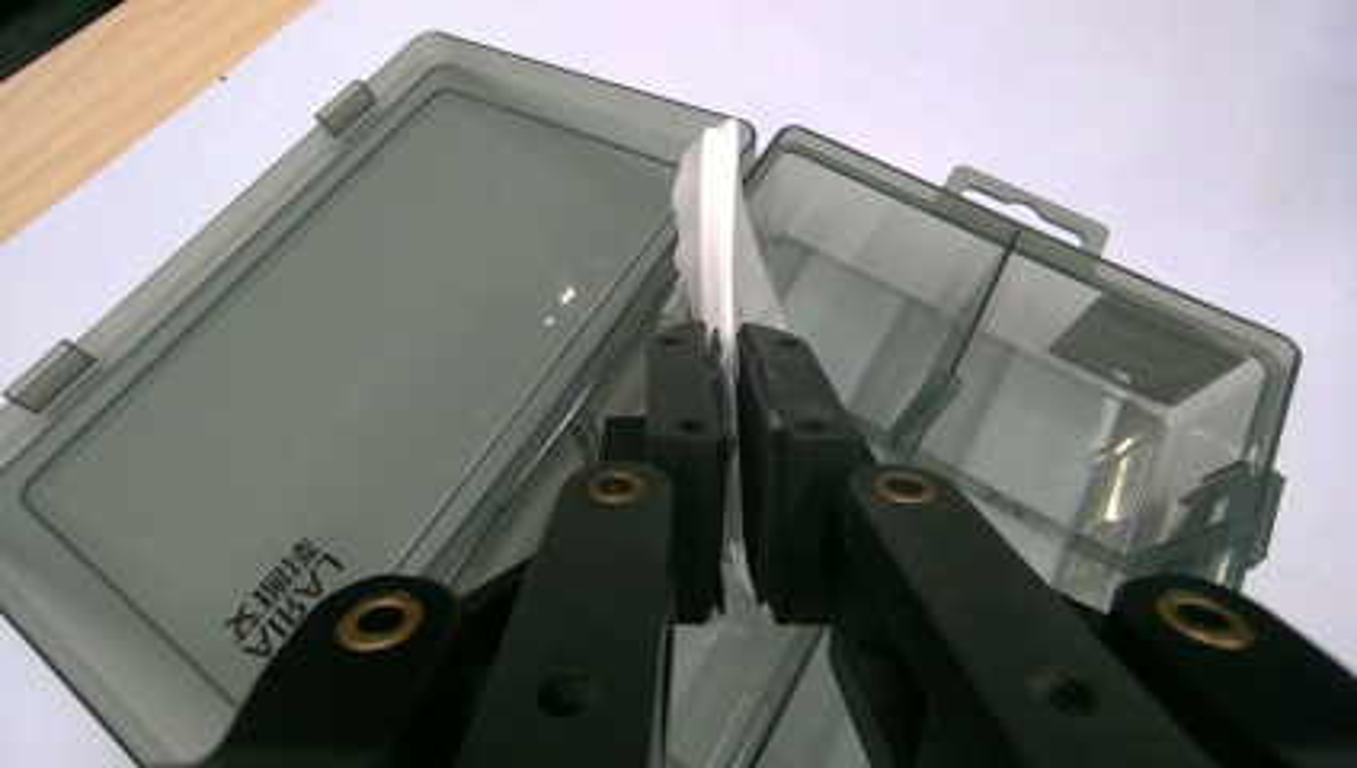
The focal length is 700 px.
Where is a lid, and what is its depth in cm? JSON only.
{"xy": [260, 443], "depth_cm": 18.4}
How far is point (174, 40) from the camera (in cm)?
27.6
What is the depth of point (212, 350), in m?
0.20
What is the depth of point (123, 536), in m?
0.17
